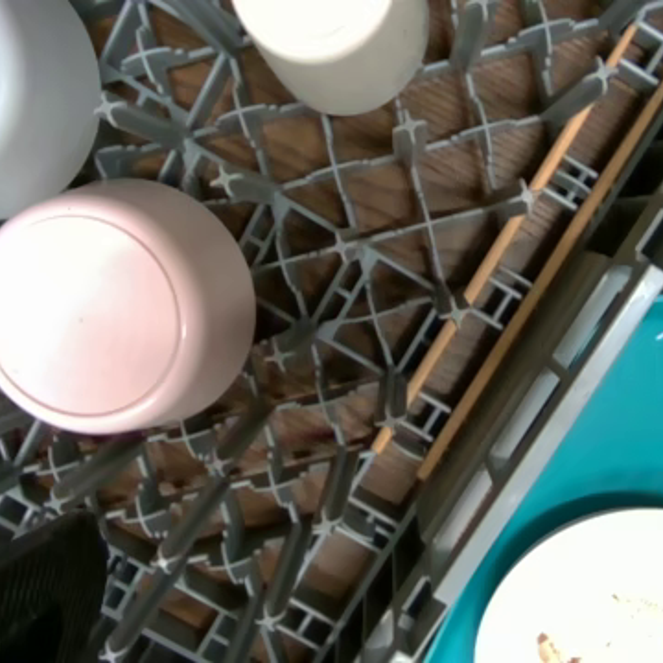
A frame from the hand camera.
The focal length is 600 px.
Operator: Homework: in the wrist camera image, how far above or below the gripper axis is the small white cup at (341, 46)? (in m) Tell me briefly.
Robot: The small white cup at (341, 46) is 0.070 m up.
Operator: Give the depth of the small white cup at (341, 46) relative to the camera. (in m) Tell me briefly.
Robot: 0.203 m.
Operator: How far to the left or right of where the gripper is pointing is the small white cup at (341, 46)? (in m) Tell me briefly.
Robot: 0.017 m left to line up with the small white cup at (341, 46).
